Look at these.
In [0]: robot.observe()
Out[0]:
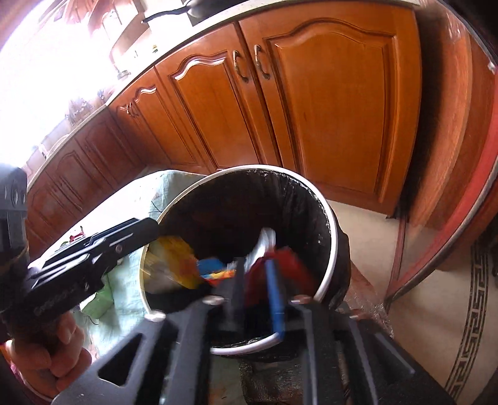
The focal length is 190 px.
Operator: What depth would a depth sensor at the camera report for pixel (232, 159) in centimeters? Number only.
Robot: 83.2
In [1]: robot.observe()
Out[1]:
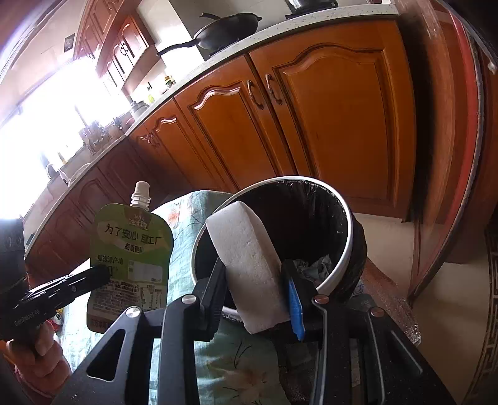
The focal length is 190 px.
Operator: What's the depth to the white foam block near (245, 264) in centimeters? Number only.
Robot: 10.2
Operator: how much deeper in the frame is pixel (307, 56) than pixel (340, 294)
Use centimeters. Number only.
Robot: 21.4
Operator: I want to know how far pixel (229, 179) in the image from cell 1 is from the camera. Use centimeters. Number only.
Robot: 100.1
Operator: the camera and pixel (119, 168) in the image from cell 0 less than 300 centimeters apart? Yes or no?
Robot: yes
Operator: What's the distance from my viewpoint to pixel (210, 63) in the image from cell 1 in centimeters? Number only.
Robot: 50.2
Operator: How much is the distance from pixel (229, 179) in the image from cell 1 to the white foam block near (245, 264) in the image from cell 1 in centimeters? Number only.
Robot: 93.1
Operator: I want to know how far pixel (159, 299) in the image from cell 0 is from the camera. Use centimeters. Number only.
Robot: 16.3
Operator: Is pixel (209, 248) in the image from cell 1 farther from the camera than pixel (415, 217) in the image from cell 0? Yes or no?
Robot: no
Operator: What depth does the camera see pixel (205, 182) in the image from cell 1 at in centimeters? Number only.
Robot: 115.0
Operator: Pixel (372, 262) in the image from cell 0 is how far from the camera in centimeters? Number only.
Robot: 55.8
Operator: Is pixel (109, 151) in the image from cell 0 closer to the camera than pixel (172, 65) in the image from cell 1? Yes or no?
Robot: no
